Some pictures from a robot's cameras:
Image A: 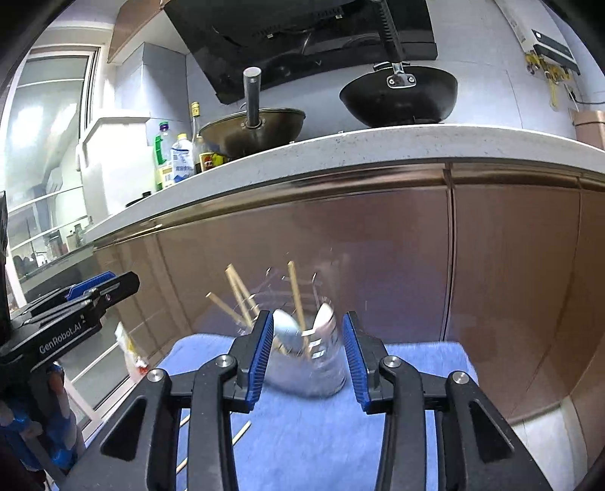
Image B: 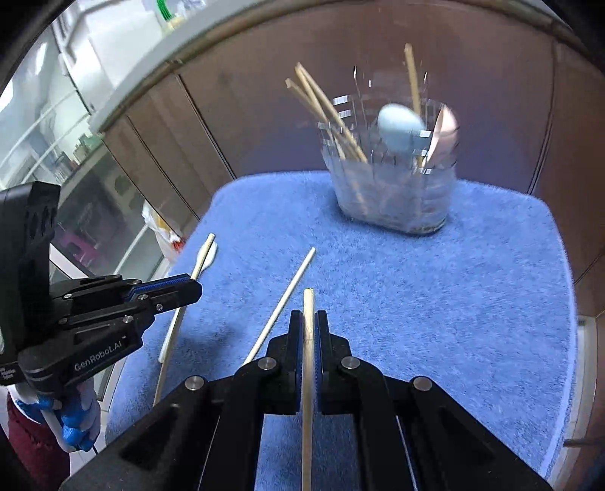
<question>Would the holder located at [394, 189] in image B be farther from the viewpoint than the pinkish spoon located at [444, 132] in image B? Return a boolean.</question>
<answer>true</answer>
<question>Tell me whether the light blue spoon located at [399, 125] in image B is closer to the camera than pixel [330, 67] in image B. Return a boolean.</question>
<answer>true</answer>
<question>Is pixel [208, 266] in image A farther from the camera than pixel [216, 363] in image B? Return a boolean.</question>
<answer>true</answer>
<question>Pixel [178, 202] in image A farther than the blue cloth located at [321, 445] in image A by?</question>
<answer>0.165 m</answer>
